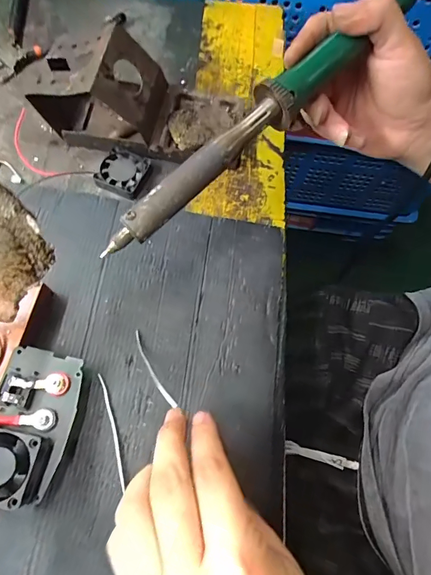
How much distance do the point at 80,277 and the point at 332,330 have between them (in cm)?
24.7

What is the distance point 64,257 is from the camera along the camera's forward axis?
0.321m

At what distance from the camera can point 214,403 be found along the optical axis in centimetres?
28.2

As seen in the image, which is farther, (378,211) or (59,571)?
(378,211)

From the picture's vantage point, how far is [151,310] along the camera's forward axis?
0.303m

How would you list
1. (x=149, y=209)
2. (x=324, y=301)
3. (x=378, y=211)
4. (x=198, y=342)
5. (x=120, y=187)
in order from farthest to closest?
1. (x=378, y=211)
2. (x=324, y=301)
3. (x=120, y=187)
4. (x=198, y=342)
5. (x=149, y=209)

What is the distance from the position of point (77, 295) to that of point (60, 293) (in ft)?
0.045

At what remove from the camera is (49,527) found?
24.6 centimetres

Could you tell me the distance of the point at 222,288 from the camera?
0.313 m

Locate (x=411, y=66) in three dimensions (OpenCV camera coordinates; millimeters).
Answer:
(127, -142, 246)

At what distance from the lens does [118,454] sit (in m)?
0.263

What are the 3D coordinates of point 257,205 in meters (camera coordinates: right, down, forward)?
(0.038, -0.074, 0.348)

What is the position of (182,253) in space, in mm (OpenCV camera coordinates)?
(-28, -28, 322)

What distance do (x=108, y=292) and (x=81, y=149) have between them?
0.146m

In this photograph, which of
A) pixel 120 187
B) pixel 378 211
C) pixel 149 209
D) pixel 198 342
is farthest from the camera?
pixel 378 211

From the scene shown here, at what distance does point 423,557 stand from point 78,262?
1.145 ft

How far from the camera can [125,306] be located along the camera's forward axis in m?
0.305

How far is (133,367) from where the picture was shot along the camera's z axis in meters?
0.289

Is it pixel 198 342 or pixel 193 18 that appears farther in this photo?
pixel 193 18

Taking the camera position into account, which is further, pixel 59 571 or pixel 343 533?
pixel 343 533

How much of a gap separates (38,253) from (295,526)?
0.305m

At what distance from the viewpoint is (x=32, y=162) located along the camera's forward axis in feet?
1.160

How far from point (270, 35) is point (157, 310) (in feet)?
1.081
